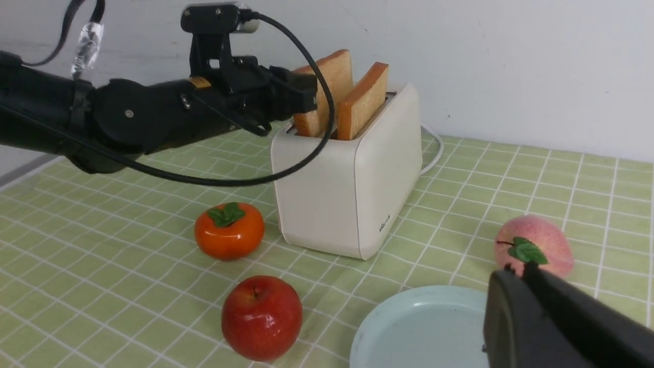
Looking at the picture, what's the actual width of the orange persimmon? Answer in a sentence. To grasp the orange persimmon, the gripper must open about 0.089 metres.
Which one's nearer, the plate or the orange persimmon? Answer in a sentence. Comparing the plate with the orange persimmon, the nearer to the camera is the plate.
Depth to the peach, please. Answer in a sentence. The peach appears at a camera distance of 0.495 metres.
What is the true 3D distance from the plate at pixel (421, 331) to the orange persimmon at pixel (230, 226)? Answer in a sentence. The distance from the plate at pixel (421, 331) to the orange persimmon at pixel (230, 226) is 0.268 metres.
